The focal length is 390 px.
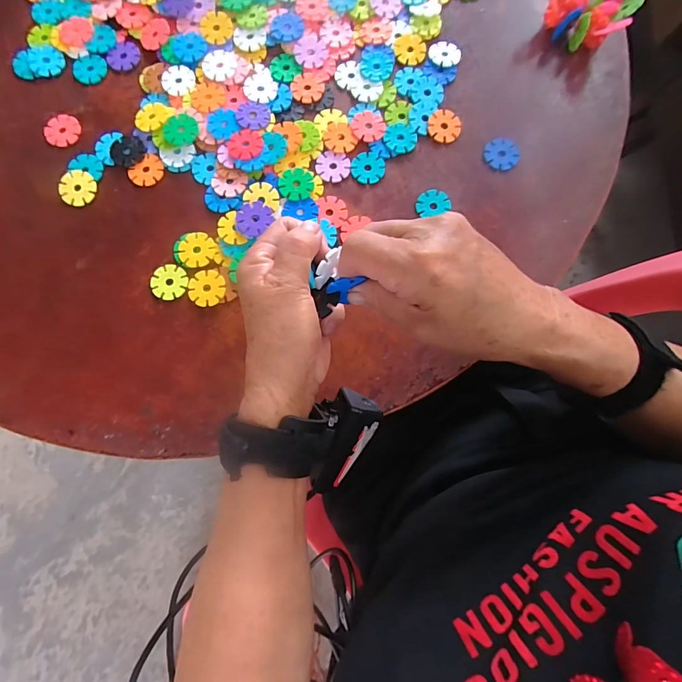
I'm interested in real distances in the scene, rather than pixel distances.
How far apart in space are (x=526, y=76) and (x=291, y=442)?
41.8 centimetres

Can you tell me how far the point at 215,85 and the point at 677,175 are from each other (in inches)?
28.23

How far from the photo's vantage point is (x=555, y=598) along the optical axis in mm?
178

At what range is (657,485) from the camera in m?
0.190

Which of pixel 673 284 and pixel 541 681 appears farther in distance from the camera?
pixel 673 284

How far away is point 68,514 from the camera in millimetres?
802

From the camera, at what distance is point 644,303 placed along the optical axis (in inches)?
15.44

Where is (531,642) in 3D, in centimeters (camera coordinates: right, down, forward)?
(8.1, 12.8, 16.6)

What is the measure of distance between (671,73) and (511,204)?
67.5cm

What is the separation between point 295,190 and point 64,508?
2.774ft

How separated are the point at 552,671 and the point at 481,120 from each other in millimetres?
406

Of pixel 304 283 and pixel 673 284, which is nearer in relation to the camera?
pixel 304 283

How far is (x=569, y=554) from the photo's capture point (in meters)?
0.188

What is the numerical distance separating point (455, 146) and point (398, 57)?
0.107 m

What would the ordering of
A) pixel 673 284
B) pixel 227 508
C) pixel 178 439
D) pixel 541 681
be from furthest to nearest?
pixel 673 284 > pixel 178 439 > pixel 227 508 > pixel 541 681

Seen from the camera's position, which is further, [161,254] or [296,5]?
[296,5]

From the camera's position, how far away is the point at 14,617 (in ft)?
2.512

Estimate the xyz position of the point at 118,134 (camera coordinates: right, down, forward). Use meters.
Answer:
(-0.208, -0.193, 0.364)

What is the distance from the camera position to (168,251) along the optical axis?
34.5cm

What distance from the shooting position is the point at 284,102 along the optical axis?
14.54 inches

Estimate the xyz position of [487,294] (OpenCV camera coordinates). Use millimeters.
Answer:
(72, -23, 190)

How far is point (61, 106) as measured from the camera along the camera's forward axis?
1.214 ft

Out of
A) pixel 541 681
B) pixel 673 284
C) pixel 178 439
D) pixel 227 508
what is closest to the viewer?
pixel 541 681
